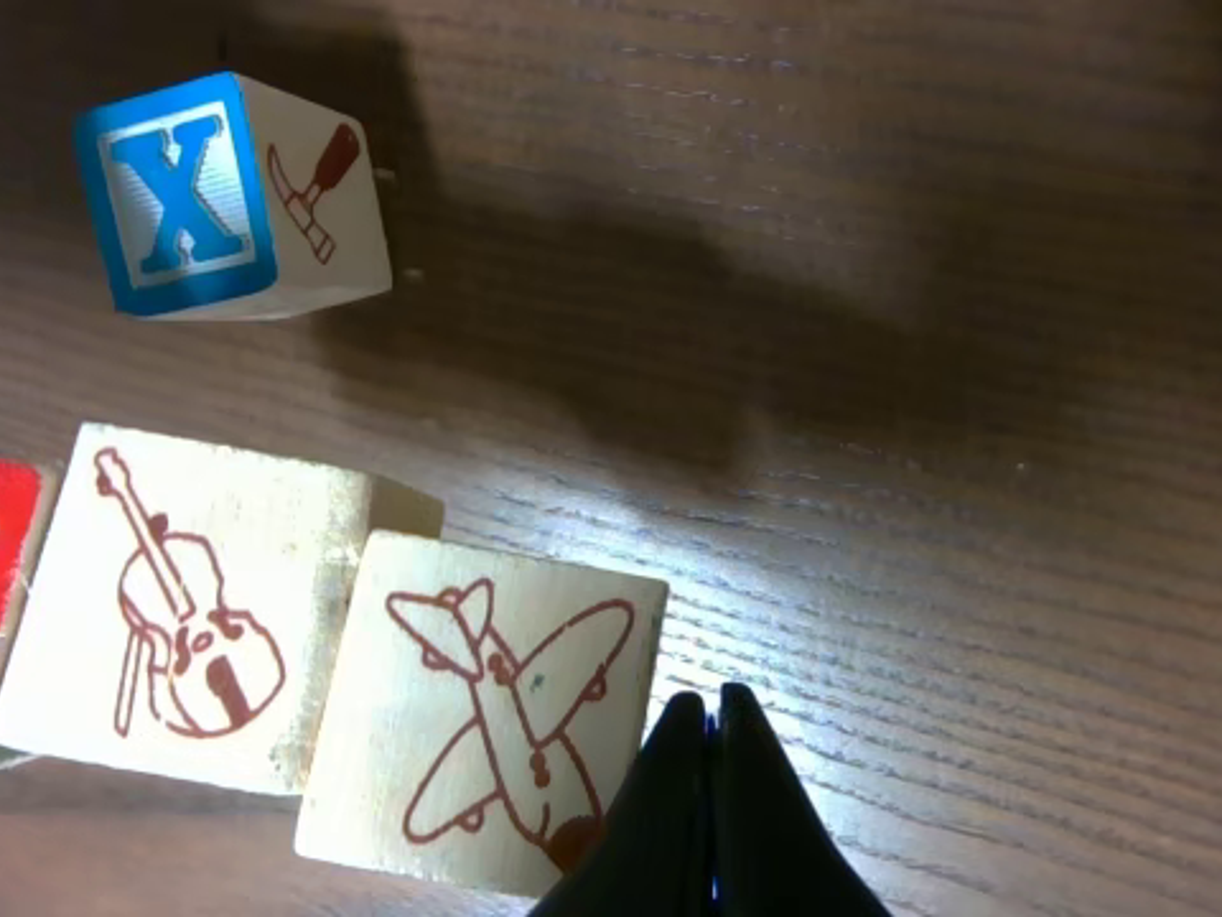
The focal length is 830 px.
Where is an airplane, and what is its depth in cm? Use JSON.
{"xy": [507, 762], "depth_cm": 7.9}
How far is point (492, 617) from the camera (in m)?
0.081
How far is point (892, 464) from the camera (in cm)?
13.1
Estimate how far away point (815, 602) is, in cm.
13.7
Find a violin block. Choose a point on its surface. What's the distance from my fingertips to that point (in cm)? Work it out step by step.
Where the fingertips would meet: pixel (688, 758), depth ≈ 9.5 cm
Violin block: pixel (179, 627), depth ≈ 8.4 cm
Ahead = object depth - fingertip depth = 8.4 - 9.5 = -1.1 cm
Right of the fingertips ≈ -5.2 cm
Down from the fingertips ≈ -1.7 cm
Straight-line distance = √(ahead² + right² + down²) = √((-1.1)² + (-5.2)² + (-1.7)²) = 5.6 cm
